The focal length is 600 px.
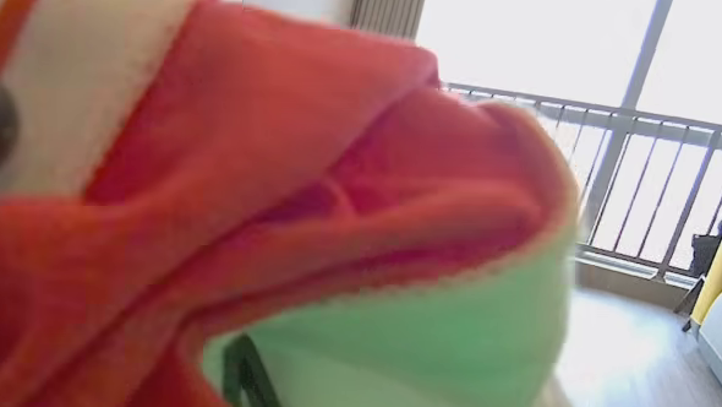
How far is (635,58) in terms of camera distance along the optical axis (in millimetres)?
3400

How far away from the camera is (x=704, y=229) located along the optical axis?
3.396 metres

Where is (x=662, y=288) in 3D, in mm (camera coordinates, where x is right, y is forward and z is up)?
(1413, 3316, -421)

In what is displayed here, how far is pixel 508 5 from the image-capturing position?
353.3 cm

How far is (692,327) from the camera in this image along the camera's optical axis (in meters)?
2.818

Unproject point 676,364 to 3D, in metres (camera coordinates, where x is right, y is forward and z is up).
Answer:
(1.063, 2.366, -0.563)

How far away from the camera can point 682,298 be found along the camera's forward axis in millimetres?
3294

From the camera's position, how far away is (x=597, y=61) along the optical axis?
3.449 meters

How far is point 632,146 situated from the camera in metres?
3.456

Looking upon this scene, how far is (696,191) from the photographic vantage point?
133.28 inches

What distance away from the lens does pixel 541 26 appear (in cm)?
350.3
